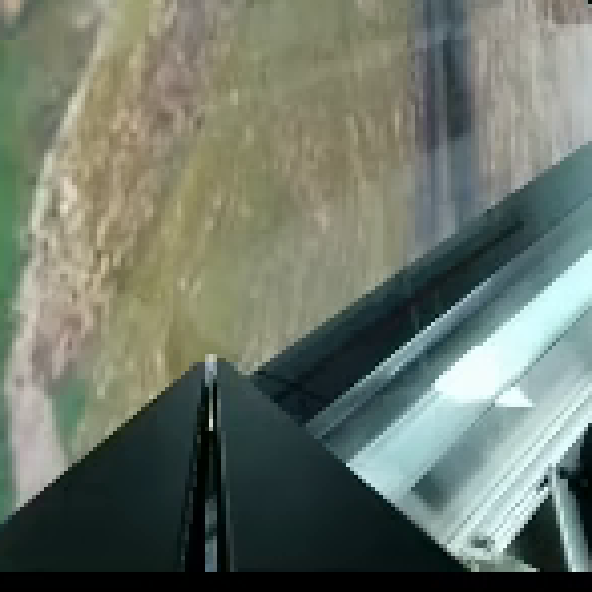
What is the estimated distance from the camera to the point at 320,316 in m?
0.511

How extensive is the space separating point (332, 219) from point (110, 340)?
16.5 centimetres

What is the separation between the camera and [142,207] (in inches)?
16.10

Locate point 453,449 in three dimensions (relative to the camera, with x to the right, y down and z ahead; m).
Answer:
(0.095, 0.093, 0.609)

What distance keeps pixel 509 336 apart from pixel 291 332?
0.227 metres

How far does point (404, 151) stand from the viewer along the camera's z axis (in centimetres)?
56.9

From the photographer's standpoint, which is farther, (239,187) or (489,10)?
(489,10)

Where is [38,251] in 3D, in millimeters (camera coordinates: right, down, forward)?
(-99, -17, 367)

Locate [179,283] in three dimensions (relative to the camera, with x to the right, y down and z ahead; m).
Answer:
(-0.052, -0.005, 0.428)

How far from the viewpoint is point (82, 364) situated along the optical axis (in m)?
0.386

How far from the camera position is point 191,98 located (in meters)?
0.430

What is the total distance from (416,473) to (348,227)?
0.154 meters

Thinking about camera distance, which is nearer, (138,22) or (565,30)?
(138,22)

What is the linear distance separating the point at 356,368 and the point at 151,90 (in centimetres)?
20.4

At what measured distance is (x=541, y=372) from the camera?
70.7 cm

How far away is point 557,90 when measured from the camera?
0.717 meters

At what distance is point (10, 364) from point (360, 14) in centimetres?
28.6

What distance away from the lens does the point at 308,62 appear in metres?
0.494

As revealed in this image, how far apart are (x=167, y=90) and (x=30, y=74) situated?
0.239 feet

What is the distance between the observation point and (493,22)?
64.2 centimetres
